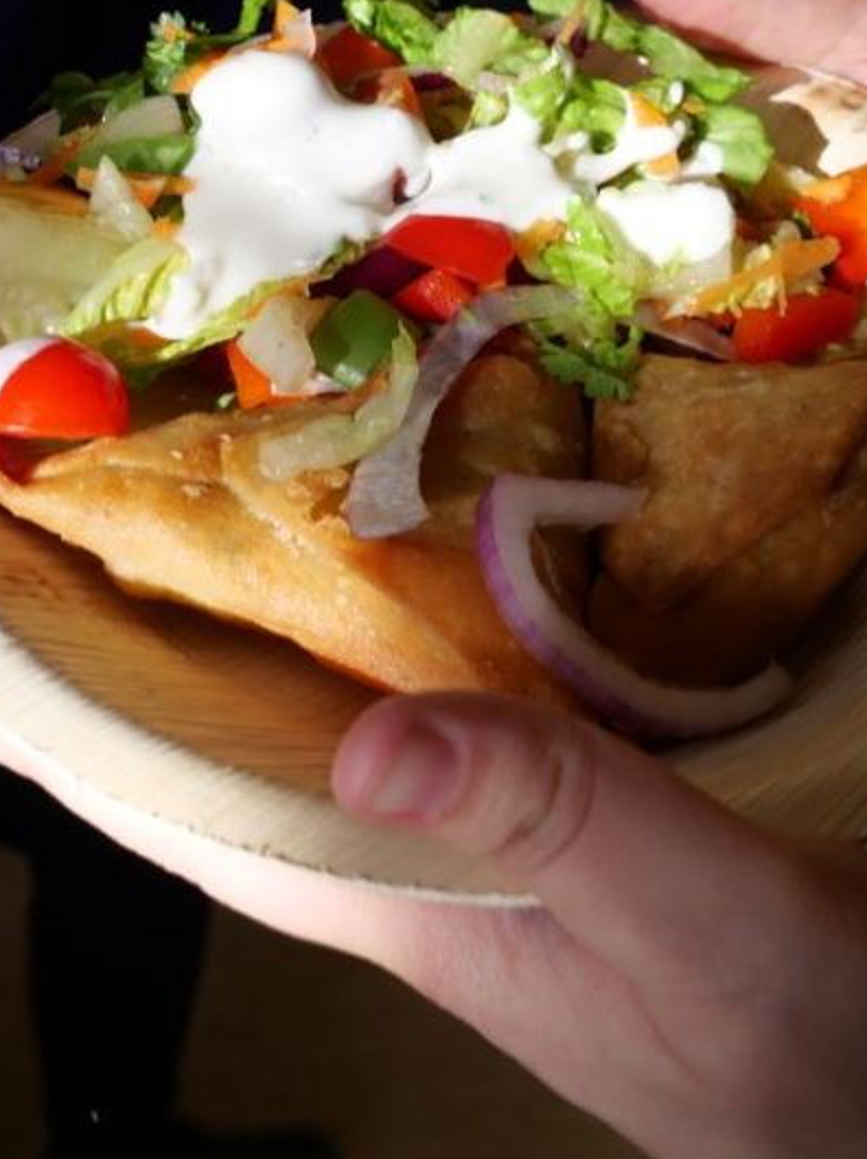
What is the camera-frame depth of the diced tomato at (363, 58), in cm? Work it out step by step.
Edges: (336, 33), (378, 86)
True span across the view: about 1.6 cm
Span in pixels = sqrt((378 - 336)^2 + (86 - 33)^2) = 68 px
Focal length: about 1770 px
Distance from the camera = focal length * true span / span in pixels = 1770 * 1.6 / 68 = 41.6 cm
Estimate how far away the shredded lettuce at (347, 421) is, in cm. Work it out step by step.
Edges: (259, 469), (418, 344)
True span across the view: about 3.8 cm
Span in pixels = sqrt((418 - 259)^2 + (469 - 344)^2) = 202 px
Distance from the camera = focal length * true span / span in pixels = 1770 * 3.8 / 202 = 33.3 cm
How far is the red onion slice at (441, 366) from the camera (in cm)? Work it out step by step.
Edges: (523, 285), (354, 536)
True span across the view: about 5.7 cm
Span in pixels = sqrt((523 - 354)^2 + (536 - 285)^2) = 303 px
Distance from the camera = focal length * true span / span in pixels = 1770 * 5.7 / 303 = 33.3 cm
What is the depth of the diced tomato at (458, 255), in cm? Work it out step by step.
Edges: (396, 224), (513, 264)
True span across the view: about 2.5 cm
Span in pixels = sqrt((513 - 396)^2 + (264 - 224)^2) = 124 px
Distance from the camera = focal length * true span / span in pixels = 1770 * 2.5 / 124 = 35.7 cm
